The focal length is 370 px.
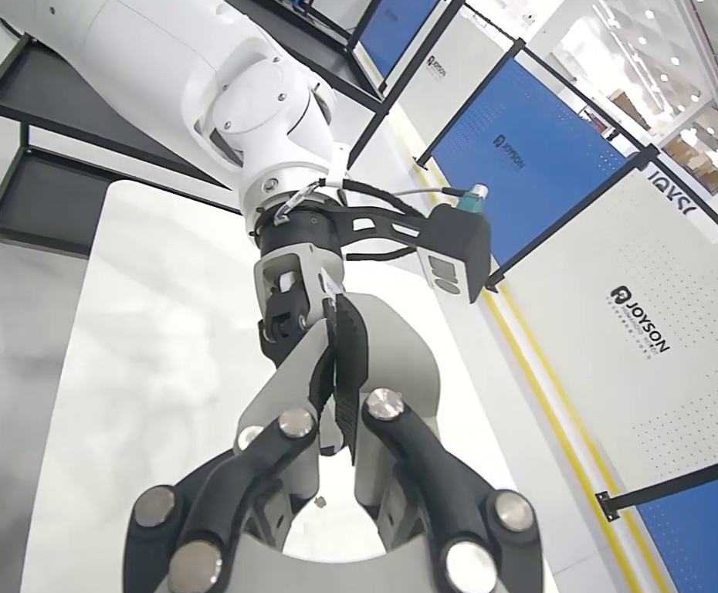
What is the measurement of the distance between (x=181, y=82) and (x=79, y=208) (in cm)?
82.2

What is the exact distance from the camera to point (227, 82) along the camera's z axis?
0.265 meters

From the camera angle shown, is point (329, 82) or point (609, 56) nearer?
point (329, 82)

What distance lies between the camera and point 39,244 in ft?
2.542

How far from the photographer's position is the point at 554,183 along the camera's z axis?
5.195 ft

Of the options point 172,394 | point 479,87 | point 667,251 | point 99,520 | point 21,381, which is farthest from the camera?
point 479,87

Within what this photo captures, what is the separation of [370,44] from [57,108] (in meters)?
1.896

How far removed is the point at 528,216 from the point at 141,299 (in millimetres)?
1646

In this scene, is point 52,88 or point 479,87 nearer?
point 52,88

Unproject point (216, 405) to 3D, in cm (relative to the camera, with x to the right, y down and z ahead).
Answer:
(-14.1, 10.7, 37.5)

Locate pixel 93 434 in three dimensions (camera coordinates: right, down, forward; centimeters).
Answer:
(-20.7, 10.7, 29.0)

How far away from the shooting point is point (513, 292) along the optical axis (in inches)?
66.45

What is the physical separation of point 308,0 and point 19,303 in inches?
79.87

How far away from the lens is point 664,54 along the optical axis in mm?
3524

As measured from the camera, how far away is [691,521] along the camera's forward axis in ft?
4.214

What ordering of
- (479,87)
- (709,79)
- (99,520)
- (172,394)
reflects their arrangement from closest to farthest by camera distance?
(99,520) < (172,394) < (479,87) < (709,79)

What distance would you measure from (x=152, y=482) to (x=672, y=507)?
177.0 cm

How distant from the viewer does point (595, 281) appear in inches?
58.01

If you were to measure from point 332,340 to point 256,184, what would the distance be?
17.8 cm

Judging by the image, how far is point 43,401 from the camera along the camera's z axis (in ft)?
2.181

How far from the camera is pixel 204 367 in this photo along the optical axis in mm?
387

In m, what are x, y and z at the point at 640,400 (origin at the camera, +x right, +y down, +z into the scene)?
(1.041, 0.382, 1.382)

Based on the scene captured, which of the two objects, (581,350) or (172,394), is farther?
(581,350)
